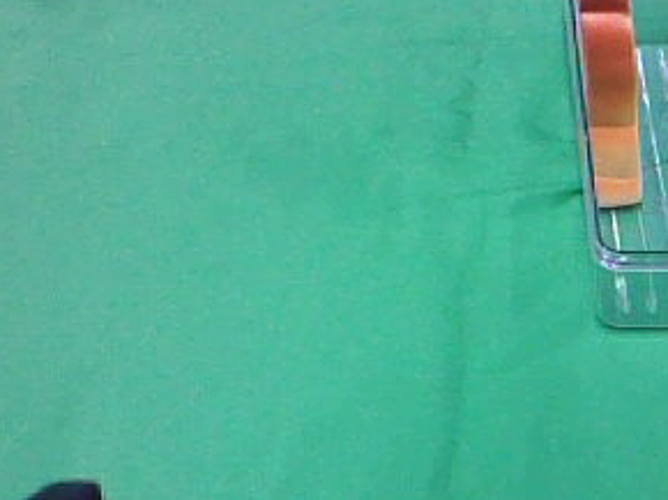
Prompt: From the viewpoint of this shot, is pixel (395, 464) under 30 centimetres away?
Response: no

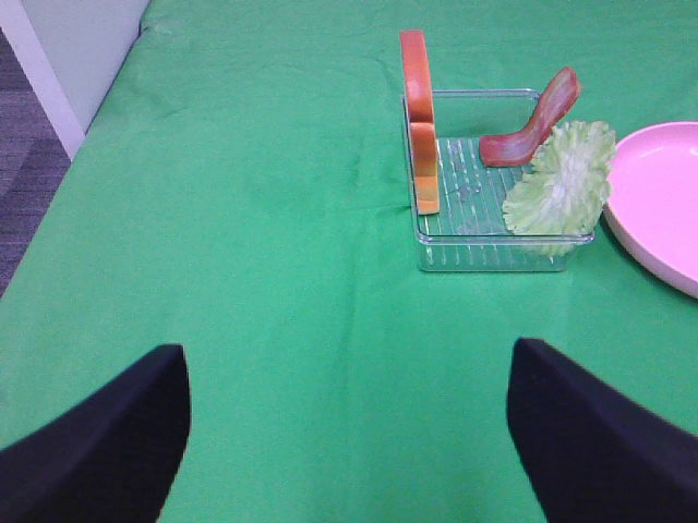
Prompt: From the viewpoint of this shot, is the bread seen at (418, 131) under 20 centimetres away?
Response: no

